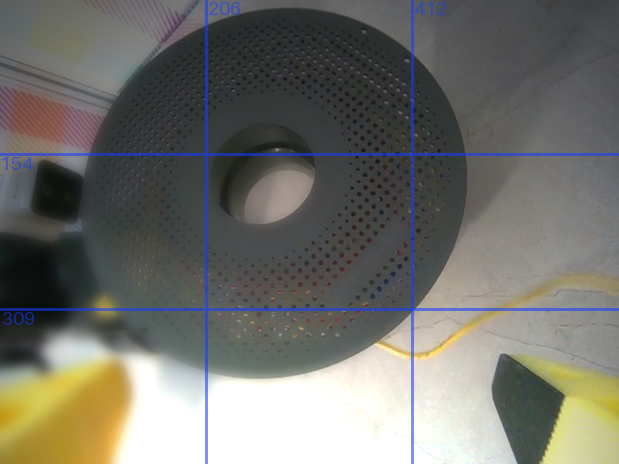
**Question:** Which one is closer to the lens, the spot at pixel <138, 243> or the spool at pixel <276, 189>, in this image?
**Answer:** The spot at pixel <138, 243> is closer.

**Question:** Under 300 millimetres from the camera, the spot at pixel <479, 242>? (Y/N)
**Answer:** Y.

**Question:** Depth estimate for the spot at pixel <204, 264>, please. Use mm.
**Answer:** 179 millimetres from the camera.

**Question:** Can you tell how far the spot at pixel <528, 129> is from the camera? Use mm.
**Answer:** 210 millimetres or so.

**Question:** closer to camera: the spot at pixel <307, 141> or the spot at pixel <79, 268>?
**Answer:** Pretty sure it's the spot at pixel <307, 141>.

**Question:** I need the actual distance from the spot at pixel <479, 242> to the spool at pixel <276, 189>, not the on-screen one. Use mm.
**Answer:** It comes to 200 millimetres.

